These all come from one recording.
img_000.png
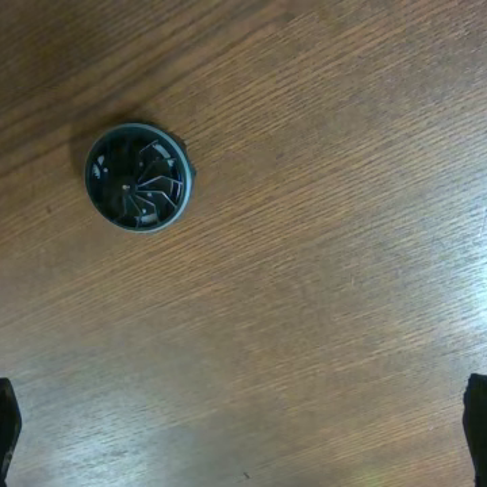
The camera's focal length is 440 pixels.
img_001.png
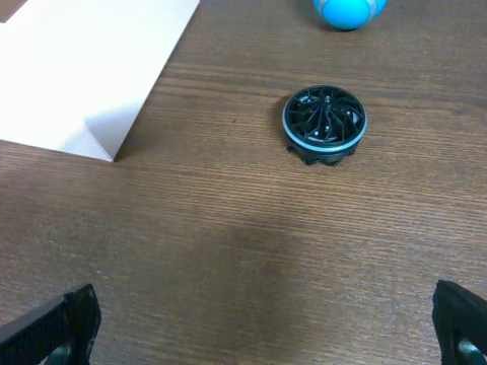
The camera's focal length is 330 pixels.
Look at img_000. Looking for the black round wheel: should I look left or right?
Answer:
left
